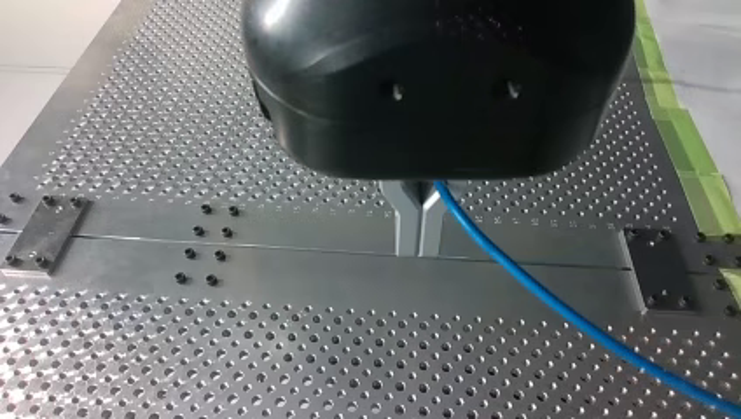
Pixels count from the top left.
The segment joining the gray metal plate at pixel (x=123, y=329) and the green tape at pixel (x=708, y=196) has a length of 24.8 inches.
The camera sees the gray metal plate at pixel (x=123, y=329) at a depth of 19.2 inches.
